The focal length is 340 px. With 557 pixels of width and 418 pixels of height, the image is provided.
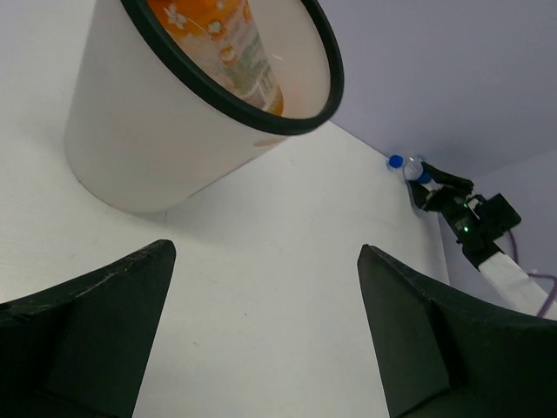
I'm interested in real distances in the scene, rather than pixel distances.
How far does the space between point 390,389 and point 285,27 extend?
31.8 cm

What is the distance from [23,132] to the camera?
0.34 metres

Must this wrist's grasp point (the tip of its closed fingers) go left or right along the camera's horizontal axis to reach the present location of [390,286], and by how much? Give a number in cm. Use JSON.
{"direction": "right", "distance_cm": 4.1}

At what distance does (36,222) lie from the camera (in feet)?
1.08

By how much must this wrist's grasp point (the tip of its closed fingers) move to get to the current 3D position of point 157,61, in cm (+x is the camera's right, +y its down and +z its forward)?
(-6.2, -10.2, 4.4)

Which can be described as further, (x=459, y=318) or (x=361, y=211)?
(x=361, y=211)

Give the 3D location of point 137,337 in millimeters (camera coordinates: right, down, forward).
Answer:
(-48, 42, 115)

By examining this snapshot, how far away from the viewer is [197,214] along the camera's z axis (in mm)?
447

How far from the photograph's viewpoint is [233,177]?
1.663 ft

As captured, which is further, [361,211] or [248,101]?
[361,211]

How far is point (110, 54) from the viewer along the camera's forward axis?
0.723ft

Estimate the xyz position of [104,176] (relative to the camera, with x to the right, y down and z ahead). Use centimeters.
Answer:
(-16.8, -3.5, 32.8)

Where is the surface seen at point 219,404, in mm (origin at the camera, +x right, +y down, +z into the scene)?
(-67, 219, 387)

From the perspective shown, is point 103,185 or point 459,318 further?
point 103,185

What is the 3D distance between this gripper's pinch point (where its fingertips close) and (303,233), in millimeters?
418

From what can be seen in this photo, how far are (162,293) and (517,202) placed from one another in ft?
3.03

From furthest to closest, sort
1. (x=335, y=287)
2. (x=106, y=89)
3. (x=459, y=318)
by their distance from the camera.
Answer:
(x=335, y=287) > (x=106, y=89) > (x=459, y=318)

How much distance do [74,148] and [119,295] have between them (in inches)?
11.63

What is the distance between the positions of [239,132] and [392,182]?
660 mm

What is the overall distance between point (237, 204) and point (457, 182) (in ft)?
1.80

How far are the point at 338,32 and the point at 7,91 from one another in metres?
0.45

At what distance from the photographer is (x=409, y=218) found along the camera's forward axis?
0.82m

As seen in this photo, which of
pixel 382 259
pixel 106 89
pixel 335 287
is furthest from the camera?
pixel 335 287

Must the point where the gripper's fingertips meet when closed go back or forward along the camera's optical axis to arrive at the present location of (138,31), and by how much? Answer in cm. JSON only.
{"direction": "forward", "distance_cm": 3.7}

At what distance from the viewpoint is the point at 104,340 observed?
9.3 centimetres

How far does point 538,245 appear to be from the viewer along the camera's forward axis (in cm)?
76.2

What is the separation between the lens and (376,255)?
0.12 m
